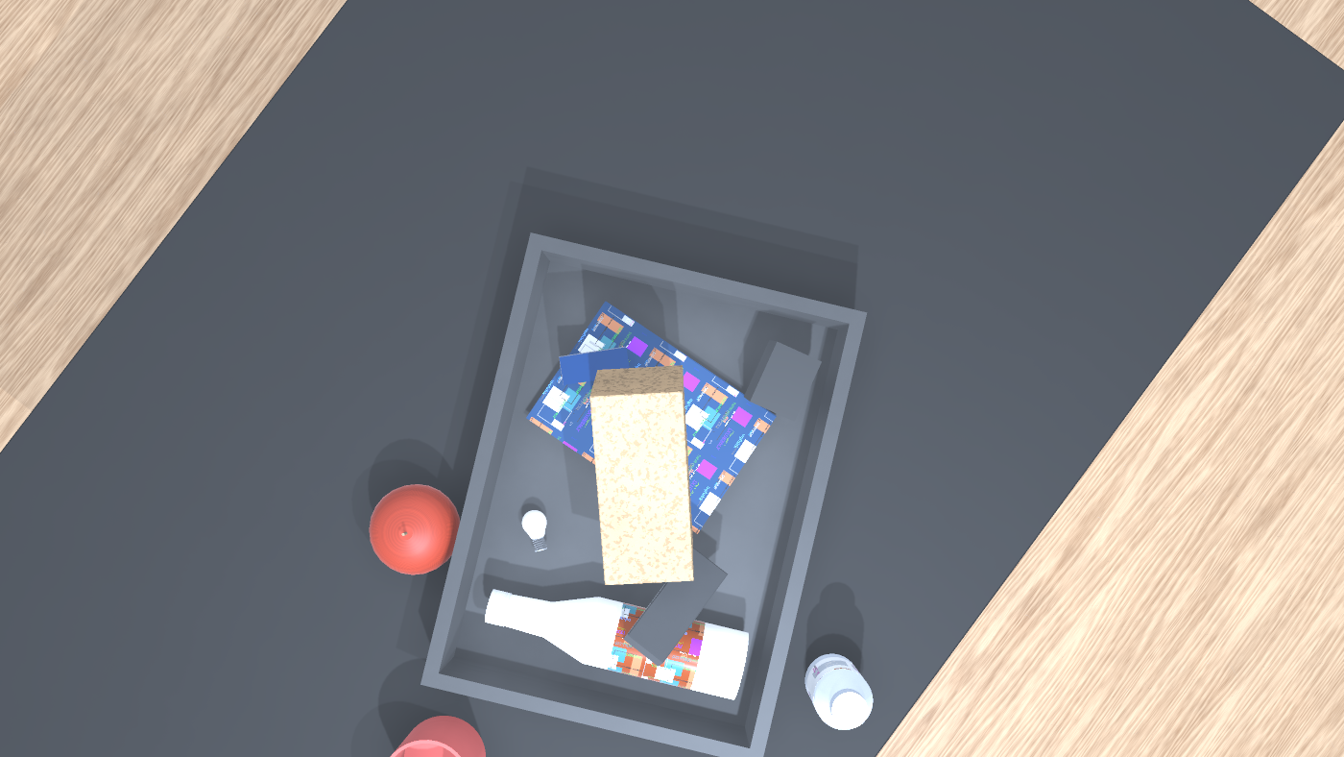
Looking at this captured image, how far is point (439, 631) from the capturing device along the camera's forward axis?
3.323 ft

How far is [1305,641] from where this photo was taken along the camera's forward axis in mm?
1787

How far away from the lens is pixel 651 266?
1.02 metres

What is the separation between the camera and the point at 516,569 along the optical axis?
108.6 cm

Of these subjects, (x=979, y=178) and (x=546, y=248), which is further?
(x=979, y=178)

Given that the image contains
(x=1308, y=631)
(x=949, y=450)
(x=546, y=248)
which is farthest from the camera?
(x=1308, y=631)

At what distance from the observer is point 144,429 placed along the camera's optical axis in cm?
109.4

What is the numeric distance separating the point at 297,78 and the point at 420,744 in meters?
0.63

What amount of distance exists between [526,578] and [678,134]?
1.427 feet

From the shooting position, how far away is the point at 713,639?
1.03 meters

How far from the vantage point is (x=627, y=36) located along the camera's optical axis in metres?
1.11

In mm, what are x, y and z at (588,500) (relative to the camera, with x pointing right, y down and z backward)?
(-77, 113, -1088)

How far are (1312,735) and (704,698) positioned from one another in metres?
1.20

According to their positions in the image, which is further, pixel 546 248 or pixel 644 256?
pixel 644 256

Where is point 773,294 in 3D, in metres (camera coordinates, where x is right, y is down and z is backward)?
(0.088, -0.073, -1.023)

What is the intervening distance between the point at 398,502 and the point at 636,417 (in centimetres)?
24.6

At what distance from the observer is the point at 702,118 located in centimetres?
110.3
